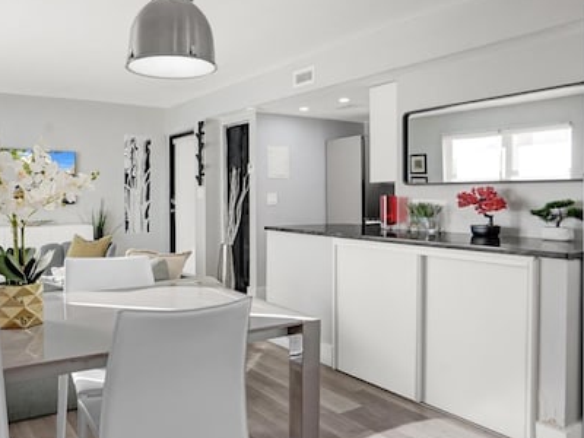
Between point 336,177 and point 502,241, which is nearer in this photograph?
point 502,241

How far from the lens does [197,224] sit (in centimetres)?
639

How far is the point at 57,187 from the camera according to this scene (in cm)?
162

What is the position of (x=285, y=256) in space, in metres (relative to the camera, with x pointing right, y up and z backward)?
(-0.06, -0.28, -4.14)

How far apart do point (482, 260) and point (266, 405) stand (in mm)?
1399

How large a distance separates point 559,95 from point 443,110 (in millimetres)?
701

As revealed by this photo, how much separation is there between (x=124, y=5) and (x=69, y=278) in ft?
6.29

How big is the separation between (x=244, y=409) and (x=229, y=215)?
14.4ft

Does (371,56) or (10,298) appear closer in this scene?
(10,298)

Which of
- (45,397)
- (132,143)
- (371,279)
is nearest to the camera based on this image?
(45,397)

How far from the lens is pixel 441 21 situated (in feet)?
11.2

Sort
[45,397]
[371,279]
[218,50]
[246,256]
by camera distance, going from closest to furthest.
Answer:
[45,397]
[371,279]
[218,50]
[246,256]

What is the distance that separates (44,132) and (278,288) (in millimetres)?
3983

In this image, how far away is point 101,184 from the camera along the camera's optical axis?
6768 mm

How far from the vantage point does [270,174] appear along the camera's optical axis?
18.4ft

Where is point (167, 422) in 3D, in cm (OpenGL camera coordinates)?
(-35, -56, -148)

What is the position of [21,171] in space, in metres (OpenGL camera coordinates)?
(-0.81, 0.14, -1.56)

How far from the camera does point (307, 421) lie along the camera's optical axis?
5.75ft

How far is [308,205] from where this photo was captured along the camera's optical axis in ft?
19.7

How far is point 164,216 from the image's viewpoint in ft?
23.7

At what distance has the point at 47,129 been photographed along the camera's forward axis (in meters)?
6.40

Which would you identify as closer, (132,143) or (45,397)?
(45,397)

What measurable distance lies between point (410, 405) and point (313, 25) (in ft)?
8.31
